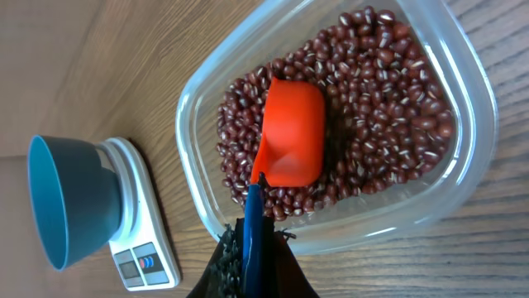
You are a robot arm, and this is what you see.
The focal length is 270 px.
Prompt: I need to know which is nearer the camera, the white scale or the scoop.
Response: The scoop

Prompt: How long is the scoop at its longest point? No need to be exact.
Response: 2 inches

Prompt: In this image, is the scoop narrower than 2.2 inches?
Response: Yes

